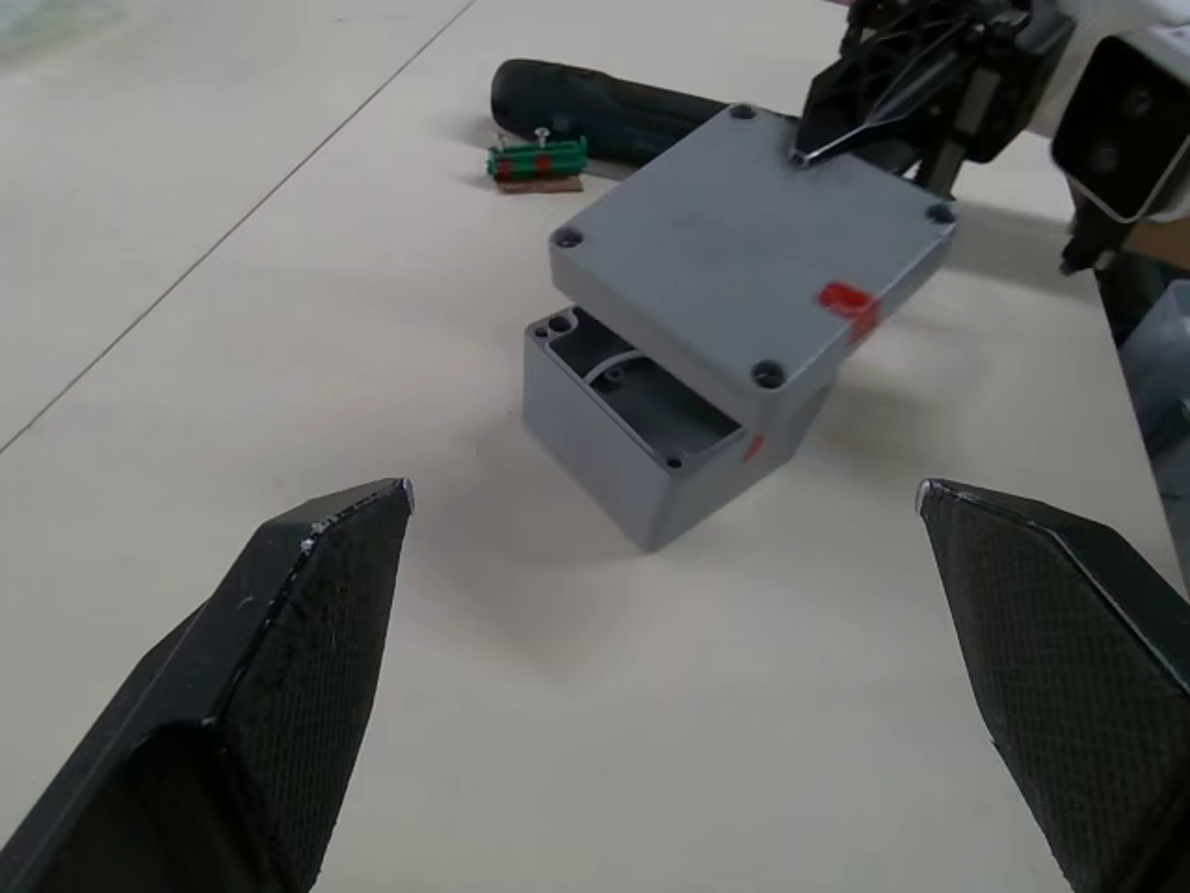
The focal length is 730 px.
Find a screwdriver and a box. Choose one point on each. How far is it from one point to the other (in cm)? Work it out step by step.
Screwdriver: at (595, 110), depth ≈ 34.9 cm
Box: at (644, 438), depth ≈ 20.8 cm
Gap in the image plane ≈ 16.1 cm
Depth gap = 34.9 − 20.8 = 14.1 cm
Distance = √(gap in the image plane² + depth gap²) = √(16.1² + 14.1²) = 21.4 cm
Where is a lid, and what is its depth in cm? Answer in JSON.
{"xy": [755, 259], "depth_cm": 18.2}
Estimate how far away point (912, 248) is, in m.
0.182
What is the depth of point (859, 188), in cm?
19.2
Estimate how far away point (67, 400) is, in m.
0.240
